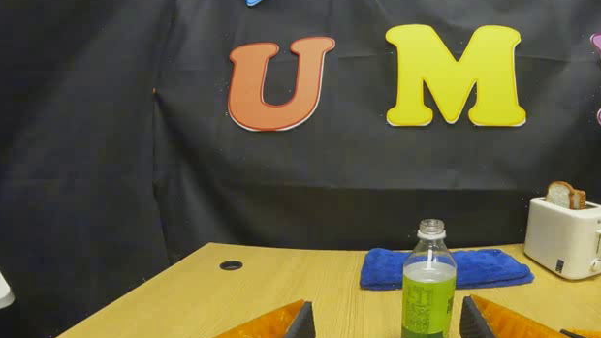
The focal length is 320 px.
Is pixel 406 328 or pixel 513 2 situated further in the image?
pixel 513 2

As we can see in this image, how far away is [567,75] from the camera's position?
49.9 centimetres

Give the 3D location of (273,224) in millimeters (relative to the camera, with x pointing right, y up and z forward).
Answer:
(-71, -156, 776)

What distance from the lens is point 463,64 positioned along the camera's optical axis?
23.49 inches

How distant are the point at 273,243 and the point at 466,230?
48.2 cm

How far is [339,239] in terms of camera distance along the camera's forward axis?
724 mm

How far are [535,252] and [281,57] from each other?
31.74 inches

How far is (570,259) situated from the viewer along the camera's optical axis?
1.198ft

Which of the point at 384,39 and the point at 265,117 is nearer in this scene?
the point at 384,39

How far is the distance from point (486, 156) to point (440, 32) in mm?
356

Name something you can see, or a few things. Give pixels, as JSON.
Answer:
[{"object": "clear water bottle", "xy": [428, 294]}]

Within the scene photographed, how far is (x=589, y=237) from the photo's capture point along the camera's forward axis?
1.117 feet

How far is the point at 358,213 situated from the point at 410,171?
0.162 m

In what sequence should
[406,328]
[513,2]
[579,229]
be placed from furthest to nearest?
[513,2], [579,229], [406,328]

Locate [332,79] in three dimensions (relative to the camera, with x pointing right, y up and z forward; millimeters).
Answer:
(68, 244, 719)

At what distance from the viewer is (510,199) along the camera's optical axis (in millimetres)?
570

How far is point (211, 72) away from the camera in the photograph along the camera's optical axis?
82.7cm

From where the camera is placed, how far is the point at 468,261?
1.666ft
